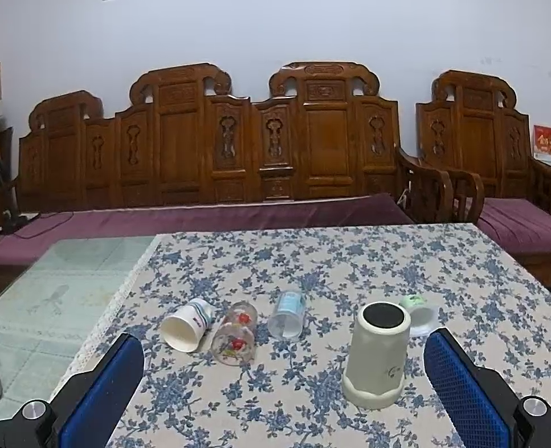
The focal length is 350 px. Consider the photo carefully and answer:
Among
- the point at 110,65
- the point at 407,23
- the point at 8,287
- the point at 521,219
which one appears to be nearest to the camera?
the point at 8,287

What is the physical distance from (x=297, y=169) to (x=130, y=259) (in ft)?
3.19

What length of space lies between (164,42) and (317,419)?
1.76 meters

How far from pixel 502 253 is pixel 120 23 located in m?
1.97

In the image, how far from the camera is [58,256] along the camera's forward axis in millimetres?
926

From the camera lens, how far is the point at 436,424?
0.38 metres

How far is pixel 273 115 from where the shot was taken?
161.8 cm

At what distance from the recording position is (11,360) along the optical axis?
504mm

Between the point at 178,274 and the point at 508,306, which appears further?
the point at 178,274

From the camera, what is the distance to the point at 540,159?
59.85 inches

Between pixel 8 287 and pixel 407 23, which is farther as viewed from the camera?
pixel 407 23

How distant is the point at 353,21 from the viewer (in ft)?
4.89

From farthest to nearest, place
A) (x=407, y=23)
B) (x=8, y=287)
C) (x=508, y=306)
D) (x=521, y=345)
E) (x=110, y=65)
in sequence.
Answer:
(x=110, y=65) > (x=407, y=23) > (x=8, y=287) > (x=508, y=306) > (x=521, y=345)

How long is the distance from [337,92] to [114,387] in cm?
167.5

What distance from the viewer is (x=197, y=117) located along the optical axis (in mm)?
1630

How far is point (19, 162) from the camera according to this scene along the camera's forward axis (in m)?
1.69

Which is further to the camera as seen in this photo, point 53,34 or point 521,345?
point 53,34

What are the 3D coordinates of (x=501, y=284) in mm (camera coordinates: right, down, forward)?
(521, 135, 680)

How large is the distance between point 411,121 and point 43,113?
2041 mm

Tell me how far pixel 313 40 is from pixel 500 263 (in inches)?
51.93

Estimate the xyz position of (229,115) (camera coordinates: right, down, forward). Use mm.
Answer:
(-224, -521, 1625)

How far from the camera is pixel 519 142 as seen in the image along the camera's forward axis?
1543mm

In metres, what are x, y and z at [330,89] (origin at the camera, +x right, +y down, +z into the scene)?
(0.261, -0.648, 1.579)
